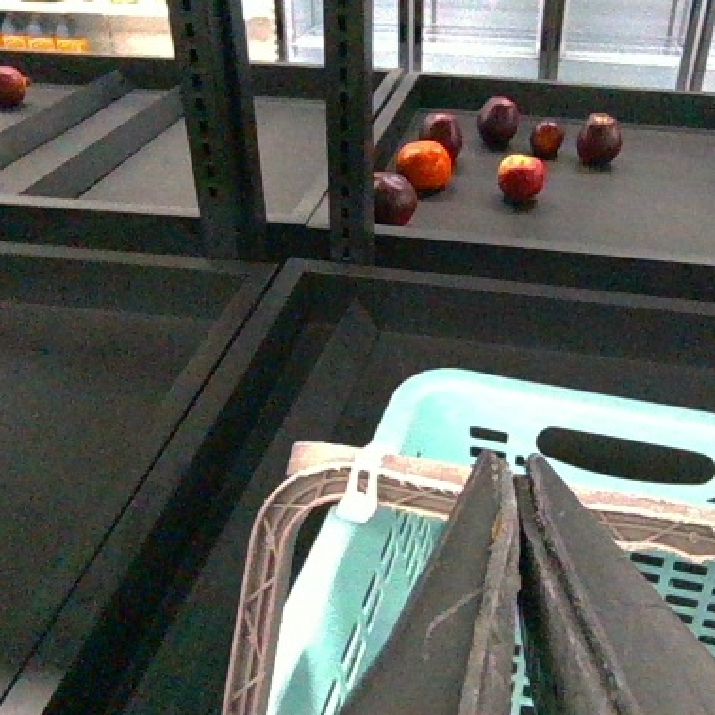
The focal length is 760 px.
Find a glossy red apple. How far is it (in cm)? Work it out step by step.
Location: (523, 172)
Edges: (521, 155), (521, 202)
Apparent size = 202 − 155 = 47 px
Physical size ≈ 7.7 cm
Depth = focal length × physical size / apparent size = 760 × 7.7 / 47 = 124.5 cm
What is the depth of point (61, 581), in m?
0.491
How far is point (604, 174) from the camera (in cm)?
132.6
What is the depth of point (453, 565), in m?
0.075
